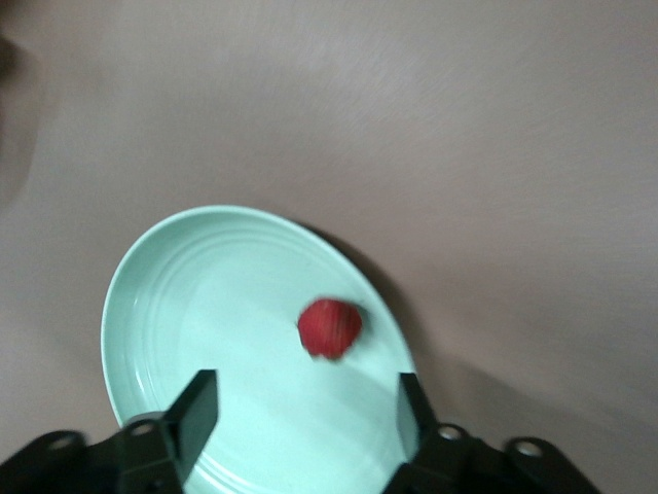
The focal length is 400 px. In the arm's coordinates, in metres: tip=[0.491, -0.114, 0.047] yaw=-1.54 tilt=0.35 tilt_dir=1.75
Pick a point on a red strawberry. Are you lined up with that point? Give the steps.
Red strawberry: pixel (330, 323)
Going straight down, the gripper lands at: (345, 355)
Error right in the image: about -0.001 m
Error up in the image: about 0.024 m
Image right, in the arm's axes = (cos(yaw), sin(yaw)) = (cos(-1.54), sin(-1.54)) = (0.031, -1.000)
Image up, in the arm's axes = (-sin(yaw), cos(yaw)) = (1.000, 0.031)
Move = error right * image right + error up * image up = -0.001 * (0.031, -1.000) + 0.024 * (1.000, 0.031) = (0.024, 0.002) m
Goal = tip + move = (0.491, -0.114) + (0.024, 0.002) = (0.515, -0.112) m
Distance to move = sqrt(0.024^2 + 0.002^2) = 0.024 m
Lined up (within 0.02 m)? 0.024 >= 0.02, so no
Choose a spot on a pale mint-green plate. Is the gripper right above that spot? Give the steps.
Pale mint-green plate: pixel (211, 290)
Going straight down, the gripper lands at: (345, 355)
Error right in the image: about -0.084 m
Error up in the image: about 0.030 m
Image right, in the arm's axes = (cos(yaw), sin(yaw)) = (cos(-1.54), sin(-1.54)) = (0.031, -1.000)
Image up, in the arm's axes = (-sin(yaw), cos(yaw)) = (1.000, 0.031)
Move = error right * image right + error up * image up = -0.084 * (0.031, -1.000) + 0.030 * (1.000, 0.031) = (0.027, 0.085) m
Goal = tip + move = (0.491, -0.114) + (0.027, 0.085) = (0.518, -0.029) m
Distance to move = sqrt(0.027^2 + 0.085^2) = 0.089 m
Lined up (within 0.02 m)? 0.089 >= 0.02, so no
